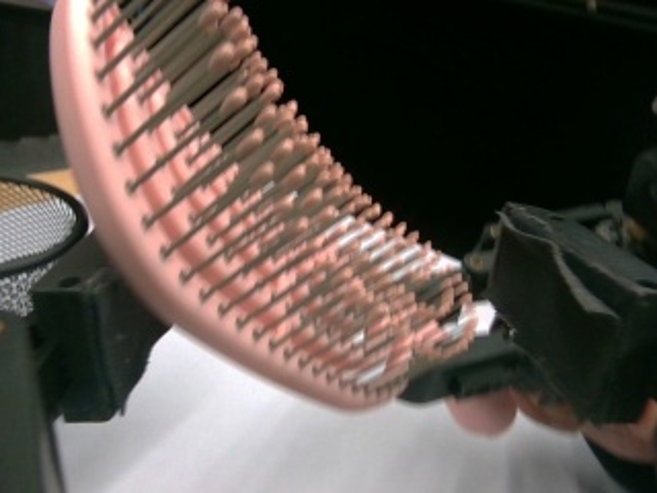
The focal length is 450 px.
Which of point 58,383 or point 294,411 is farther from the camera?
point 294,411

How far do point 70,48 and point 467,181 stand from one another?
113.6 centimetres

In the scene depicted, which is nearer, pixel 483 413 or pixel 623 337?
pixel 623 337

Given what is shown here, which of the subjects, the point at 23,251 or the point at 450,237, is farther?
the point at 450,237

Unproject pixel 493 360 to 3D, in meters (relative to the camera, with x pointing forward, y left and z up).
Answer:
(0.144, -0.052, -0.036)

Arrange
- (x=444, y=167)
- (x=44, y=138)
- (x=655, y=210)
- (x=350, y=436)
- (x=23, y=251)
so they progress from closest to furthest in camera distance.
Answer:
(x=655, y=210), (x=23, y=251), (x=350, y=436), (x=444, y=167), (x=44, y=138)

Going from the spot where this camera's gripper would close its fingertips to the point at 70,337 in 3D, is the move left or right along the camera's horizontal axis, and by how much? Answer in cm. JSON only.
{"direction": "left", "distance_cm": 4.4}

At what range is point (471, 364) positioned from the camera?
0.142m

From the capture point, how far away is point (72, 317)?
6.8cm

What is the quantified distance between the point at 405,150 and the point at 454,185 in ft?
0.511

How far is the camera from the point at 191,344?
0.923ft

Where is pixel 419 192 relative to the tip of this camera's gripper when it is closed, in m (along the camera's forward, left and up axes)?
(1.077, -0.235, 0.145)

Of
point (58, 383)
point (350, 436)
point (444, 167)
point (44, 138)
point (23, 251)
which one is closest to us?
point (58, 383)

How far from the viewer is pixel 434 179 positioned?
116.5 cm

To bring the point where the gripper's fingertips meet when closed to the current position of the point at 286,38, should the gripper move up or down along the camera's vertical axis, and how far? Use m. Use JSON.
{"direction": "up", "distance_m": 0.592}

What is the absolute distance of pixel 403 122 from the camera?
116.4cm

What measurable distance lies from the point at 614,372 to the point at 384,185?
3.792 ft

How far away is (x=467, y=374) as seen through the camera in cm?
14.6

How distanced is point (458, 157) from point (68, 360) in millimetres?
1142

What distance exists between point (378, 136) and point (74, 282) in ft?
3.883

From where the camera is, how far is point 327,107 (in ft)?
4.081

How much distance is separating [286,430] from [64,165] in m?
2.180

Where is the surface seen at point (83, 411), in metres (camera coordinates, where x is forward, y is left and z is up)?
(0.074, 0.042, -0.028)

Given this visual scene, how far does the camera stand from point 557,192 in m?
1.047

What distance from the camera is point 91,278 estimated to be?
0.228 feet

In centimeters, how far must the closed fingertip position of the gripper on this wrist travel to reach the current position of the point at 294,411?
17.4

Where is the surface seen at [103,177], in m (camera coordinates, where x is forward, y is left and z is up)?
(0.070, 0.036, 0.011)
